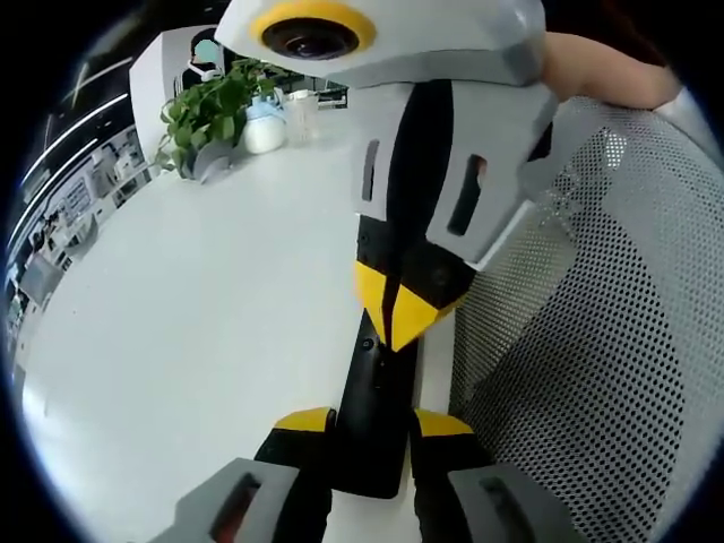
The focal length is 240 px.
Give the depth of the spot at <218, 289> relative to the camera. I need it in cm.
19.0
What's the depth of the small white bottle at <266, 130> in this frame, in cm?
43.3
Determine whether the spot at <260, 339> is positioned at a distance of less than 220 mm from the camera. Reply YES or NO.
YES
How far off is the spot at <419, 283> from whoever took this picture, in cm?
10.3
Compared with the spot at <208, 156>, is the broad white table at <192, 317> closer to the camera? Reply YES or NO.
YES
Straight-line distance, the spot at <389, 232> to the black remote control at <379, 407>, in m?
0.084
